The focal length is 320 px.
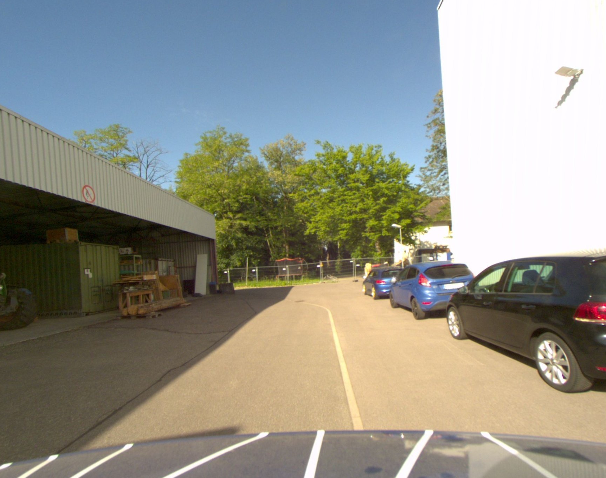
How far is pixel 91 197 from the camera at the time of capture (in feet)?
36.2

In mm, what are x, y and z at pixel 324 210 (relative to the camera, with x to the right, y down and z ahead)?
(2338, -2777, 32440)

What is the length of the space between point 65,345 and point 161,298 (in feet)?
26.9

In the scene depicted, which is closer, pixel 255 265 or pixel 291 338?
pixel 291 338

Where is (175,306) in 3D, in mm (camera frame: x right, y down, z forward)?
(-5282, 2855, 13540)

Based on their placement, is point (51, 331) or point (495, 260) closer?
point (51, 331)

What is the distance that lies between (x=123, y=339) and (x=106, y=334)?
1.24 meters

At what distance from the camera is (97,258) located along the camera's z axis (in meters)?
13.8

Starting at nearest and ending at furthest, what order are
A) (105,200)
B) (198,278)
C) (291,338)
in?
1. (291,338)
2. (105,200)
3. (198,278)

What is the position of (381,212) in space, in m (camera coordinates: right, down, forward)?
(8.67, -2.87, 34.81)

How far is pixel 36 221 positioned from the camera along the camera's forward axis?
1625 centimetres

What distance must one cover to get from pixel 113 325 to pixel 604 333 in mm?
12190

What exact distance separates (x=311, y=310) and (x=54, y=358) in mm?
8108

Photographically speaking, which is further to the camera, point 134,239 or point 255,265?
point 255,265

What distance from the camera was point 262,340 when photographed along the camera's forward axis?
7450 millimetres

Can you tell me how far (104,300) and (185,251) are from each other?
9.73 metres

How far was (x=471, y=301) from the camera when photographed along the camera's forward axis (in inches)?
201

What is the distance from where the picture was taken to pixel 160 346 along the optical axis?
7239mm

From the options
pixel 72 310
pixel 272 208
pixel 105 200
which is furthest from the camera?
pixel 272 208

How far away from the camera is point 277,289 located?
1024 inches

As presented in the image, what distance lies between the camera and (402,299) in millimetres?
9037

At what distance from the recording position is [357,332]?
7.86 meters

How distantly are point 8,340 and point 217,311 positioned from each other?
6073 mm
